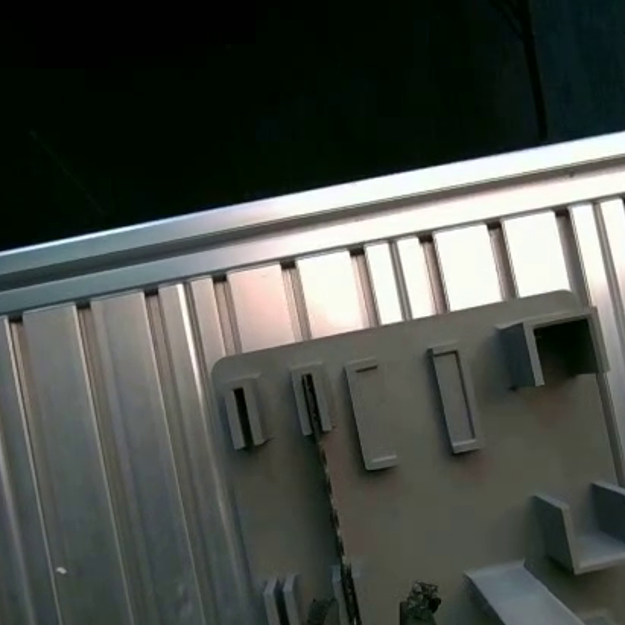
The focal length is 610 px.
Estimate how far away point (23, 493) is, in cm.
33.7
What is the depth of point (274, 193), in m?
1.16
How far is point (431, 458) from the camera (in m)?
0.33
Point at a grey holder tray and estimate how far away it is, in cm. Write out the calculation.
Pixel: (461, 420)
Endpoints: (251, 563), (623, 489)
Span in pixels = sqrt((623 - 251)^2 + (563 - 489)^2) = 379 px
Actual span: about 20.0 cm
Distance = focal length * actual span / span in pixels = 610 * 20.0 / 379 = 32.2 cm
